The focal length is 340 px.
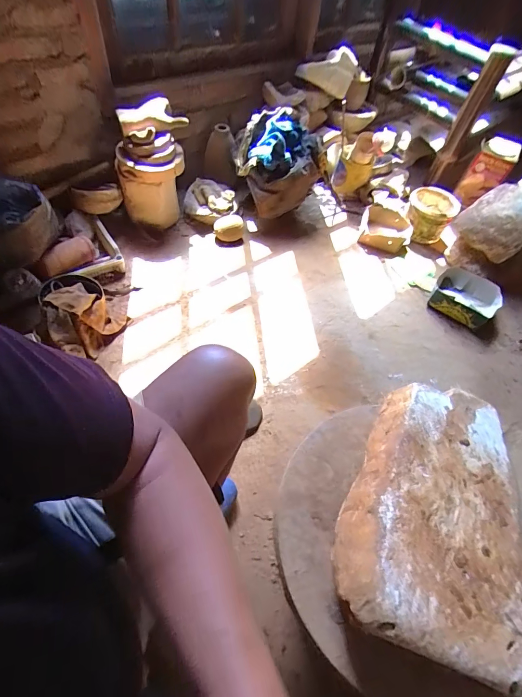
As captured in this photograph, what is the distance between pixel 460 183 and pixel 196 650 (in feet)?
5.803

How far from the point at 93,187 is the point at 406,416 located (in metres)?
1.138

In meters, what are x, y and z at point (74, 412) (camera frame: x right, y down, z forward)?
(-0.124, 0.043, 0.229)

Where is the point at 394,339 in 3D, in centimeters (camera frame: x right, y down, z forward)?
(41.8, -2.8, 107.5)

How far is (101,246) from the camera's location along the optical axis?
1.067 m

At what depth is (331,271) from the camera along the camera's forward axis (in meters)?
1.199

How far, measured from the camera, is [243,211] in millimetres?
1265

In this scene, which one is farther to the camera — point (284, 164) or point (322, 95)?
point (322, 95)

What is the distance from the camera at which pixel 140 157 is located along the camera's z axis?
100.5 centimetres

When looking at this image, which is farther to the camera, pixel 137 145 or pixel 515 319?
pixel 515 319

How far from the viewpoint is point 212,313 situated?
1040 mm

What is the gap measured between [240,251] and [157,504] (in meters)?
1.027

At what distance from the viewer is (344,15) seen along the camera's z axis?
4.597 ft

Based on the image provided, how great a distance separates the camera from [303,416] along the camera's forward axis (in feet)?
2.933

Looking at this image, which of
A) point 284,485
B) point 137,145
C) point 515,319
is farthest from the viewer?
point 515,319

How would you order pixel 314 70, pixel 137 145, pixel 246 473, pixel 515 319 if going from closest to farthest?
1. pixel 246 473
2. pixel 137 145
3. pixel 515 319
4. pixel 314 70

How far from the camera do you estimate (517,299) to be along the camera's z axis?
1.153m

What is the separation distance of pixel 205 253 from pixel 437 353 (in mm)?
822

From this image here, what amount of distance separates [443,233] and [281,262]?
70.5 cm

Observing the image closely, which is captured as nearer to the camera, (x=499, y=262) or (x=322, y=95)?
(x=499, y=262)

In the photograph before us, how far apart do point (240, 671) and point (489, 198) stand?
1407 mm

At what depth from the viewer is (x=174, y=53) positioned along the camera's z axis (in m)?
1.108

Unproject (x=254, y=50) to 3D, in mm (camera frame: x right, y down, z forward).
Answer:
(-21, -1027, 1187)
